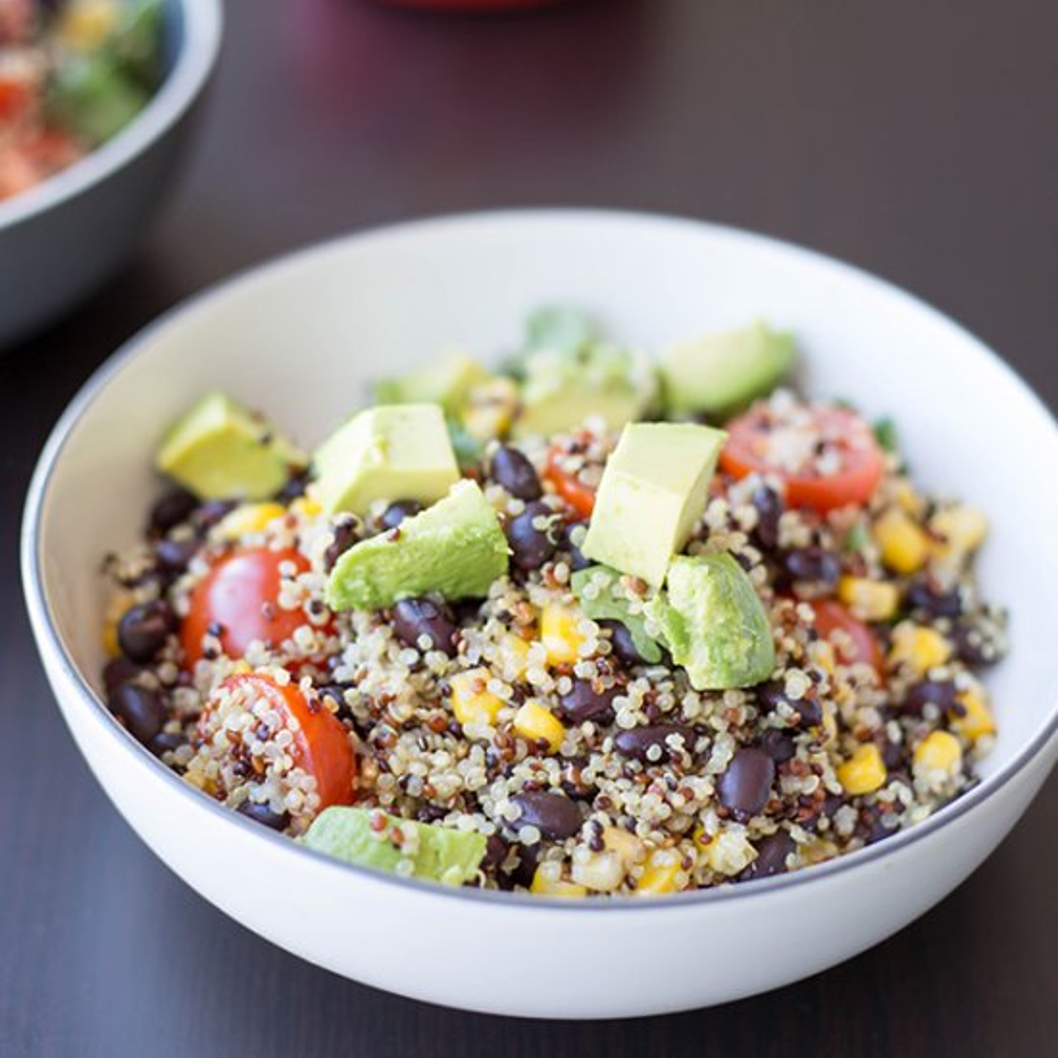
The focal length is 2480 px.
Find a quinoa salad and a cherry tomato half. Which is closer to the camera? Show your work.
Quinoa salad: at (564, 624), depth ≈ 34.6 cm
Cherry tomato half: at (808, 476), depth ≈ 39.2 cm
Comparison: 34.6 < 39.2
Closer: quinoa salad
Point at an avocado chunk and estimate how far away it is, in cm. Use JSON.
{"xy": [426, 556], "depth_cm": 34.8}
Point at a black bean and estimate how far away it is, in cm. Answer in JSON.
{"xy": [653, 739], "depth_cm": 33.7}
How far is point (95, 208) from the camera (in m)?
0.427
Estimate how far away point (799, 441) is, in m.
0.398
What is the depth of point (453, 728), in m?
0.345
